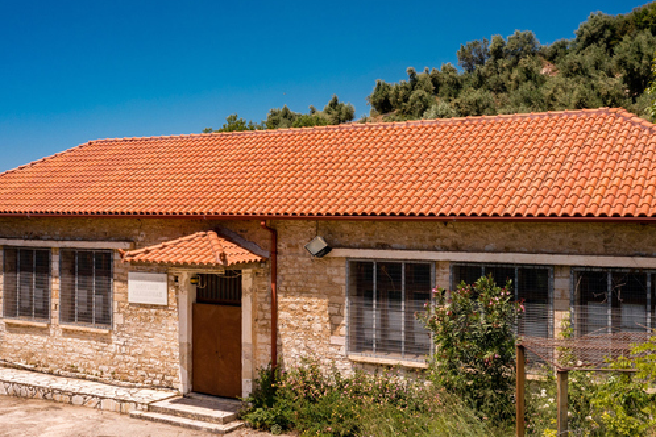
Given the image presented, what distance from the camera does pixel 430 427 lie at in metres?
8.91

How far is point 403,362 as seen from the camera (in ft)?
34.8

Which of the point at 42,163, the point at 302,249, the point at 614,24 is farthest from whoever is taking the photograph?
the point at 614,24

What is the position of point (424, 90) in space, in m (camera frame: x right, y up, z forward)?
(5.41, 7.18, 35.32)

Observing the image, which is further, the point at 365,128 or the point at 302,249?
the point at 365,128

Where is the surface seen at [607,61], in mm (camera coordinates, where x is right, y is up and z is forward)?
(14458, 8130, 32355)

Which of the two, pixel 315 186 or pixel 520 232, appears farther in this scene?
pixel 315 186

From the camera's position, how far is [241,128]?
31941 millimetres

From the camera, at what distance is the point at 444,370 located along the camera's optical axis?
370 inches

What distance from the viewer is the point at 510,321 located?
935 centimetres

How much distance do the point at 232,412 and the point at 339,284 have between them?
2969mm

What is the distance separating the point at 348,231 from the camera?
440 inches

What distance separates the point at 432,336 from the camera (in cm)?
1022

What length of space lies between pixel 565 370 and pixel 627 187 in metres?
4.89

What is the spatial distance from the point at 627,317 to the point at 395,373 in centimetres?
371

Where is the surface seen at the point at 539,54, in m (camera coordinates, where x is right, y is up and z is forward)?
(13.16, 10.21, 39.10)

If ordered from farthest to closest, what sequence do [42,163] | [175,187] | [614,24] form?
[614,24] > [42,163] > [175,187]

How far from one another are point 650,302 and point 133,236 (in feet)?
31.9

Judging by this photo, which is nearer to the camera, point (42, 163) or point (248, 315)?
point (248, 315)

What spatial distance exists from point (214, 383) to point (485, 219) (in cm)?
627

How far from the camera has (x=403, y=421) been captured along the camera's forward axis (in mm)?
9302

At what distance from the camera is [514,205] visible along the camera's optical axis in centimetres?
978

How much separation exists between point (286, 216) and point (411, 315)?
2.76 m
